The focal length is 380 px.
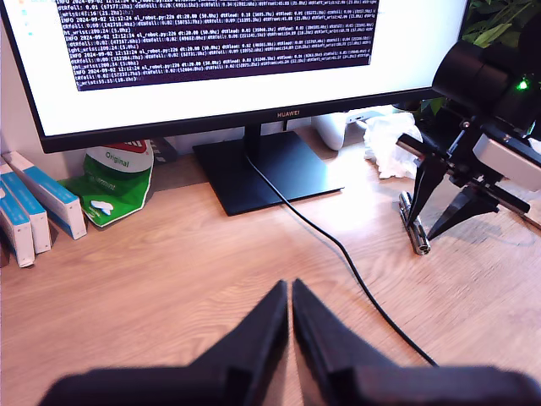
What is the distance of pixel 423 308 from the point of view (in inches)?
16.22

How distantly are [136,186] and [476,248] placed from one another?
1.486 ft

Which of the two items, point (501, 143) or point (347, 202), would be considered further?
point (347, 202)

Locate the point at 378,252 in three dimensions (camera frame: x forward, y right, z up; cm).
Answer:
(47.3, 12.1, -5.2)

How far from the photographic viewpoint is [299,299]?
0.116 m

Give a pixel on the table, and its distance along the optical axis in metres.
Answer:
[169, 279], 0.419 metres

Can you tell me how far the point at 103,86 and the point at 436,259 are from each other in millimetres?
424

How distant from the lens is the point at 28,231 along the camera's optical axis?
0.405 meters

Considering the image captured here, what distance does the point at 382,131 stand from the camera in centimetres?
62.3

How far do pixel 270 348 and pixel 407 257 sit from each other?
41.2 centimetres

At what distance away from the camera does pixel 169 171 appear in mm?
587

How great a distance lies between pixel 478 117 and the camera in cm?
43.0

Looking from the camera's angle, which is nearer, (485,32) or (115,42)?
(115,42)

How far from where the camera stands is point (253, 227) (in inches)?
19.56

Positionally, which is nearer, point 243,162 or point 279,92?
point 279,92

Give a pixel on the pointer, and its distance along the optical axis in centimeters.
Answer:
(415, 228), 48.7 centimeters

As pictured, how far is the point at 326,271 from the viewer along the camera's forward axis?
0.443 metres

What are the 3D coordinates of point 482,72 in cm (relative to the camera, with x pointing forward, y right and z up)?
(41.1, 21.6, 14.8)

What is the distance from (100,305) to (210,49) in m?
0.291
